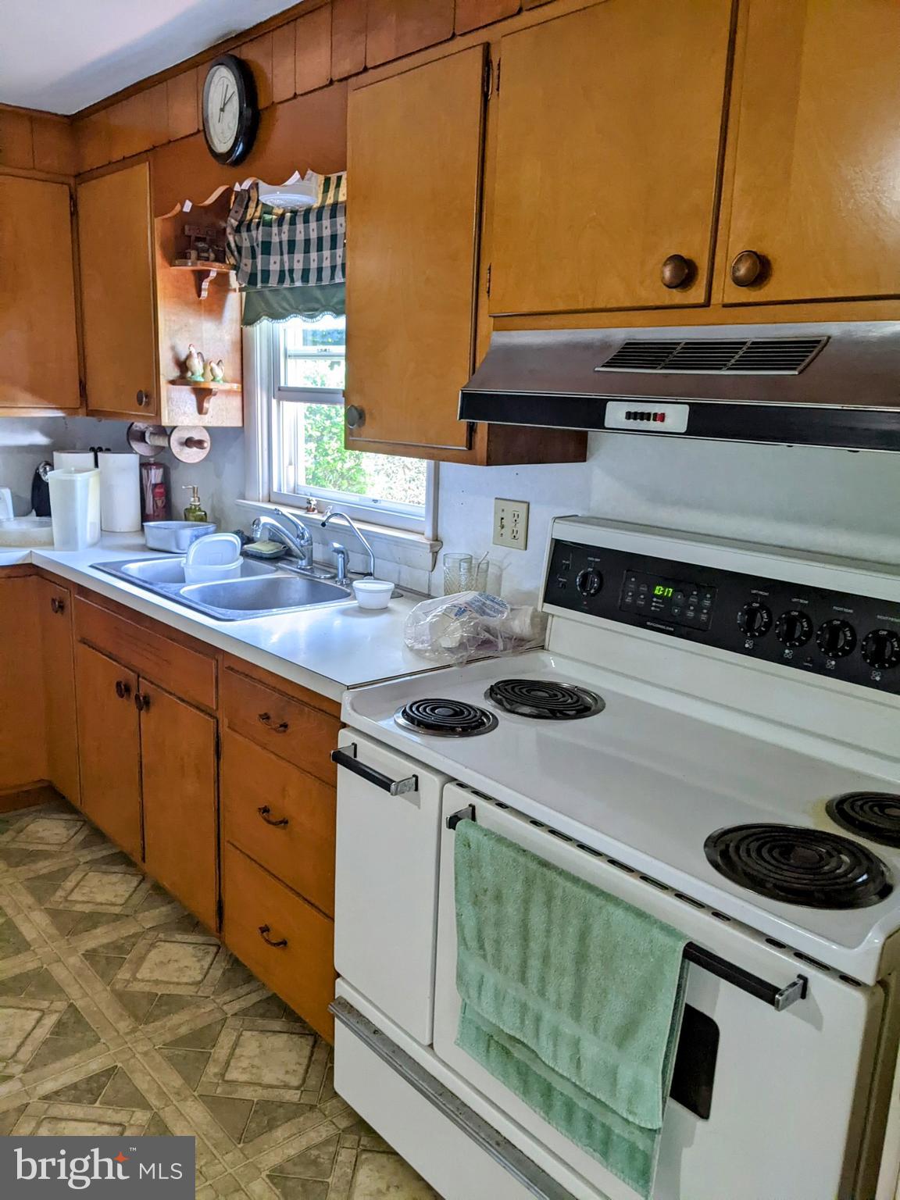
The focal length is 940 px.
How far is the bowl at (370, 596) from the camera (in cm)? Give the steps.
Edges: (351, 588), (394, 588)
True size: about 11.1 cm
Size in the image = 394 - 351 = 43 px
Distance from the camera = focal length * true size / size in the image = 940 * 11.1 / 43 = 242.7 cm
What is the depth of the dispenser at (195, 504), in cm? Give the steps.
Edges: (195, 485), (195, 522)
True size: about 13.4 cm
Size in the image = 522 - 485 = 37 px
Distance from the camera = focal length * true size / size in the image = 940 * 13.4 / 37 = 340.4 cm
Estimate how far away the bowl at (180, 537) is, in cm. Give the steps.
Edges: (143, 528), (215, 531)
True size: about 24.4 cm
Size in the image = sqrt((215 - 143)^2 + (531 - 528)^2) = 72 px
Distance from the camera = focal length * true size / size in the image = 940 * 24.4 / 72 = 318.6 cm
